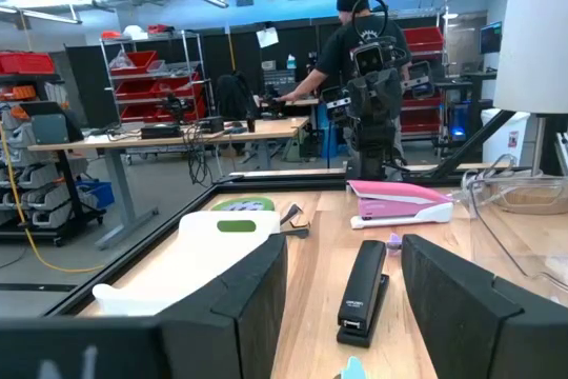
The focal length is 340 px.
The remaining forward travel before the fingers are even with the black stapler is 20.6 cm.
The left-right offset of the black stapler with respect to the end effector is 4.4 cm right.
